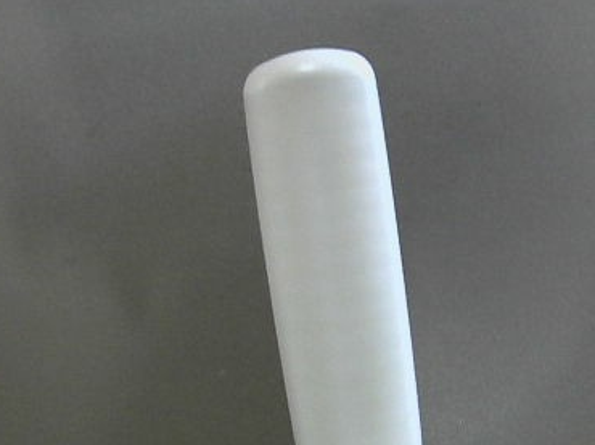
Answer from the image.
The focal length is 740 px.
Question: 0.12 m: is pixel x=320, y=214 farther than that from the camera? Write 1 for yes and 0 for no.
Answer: 1

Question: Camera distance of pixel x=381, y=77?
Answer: Its depth is about 0.27 m.

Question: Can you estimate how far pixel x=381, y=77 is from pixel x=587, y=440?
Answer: Close to 0.16 m.

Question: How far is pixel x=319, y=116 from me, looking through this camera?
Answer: Roughly 0.21 m from the viewpoint.

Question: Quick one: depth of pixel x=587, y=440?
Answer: Roughly 0.28 m from the viewpoint.

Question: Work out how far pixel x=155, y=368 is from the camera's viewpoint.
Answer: Around 0.28 m.

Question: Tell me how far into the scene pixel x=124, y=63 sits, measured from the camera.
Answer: Maybe 0.27 m.

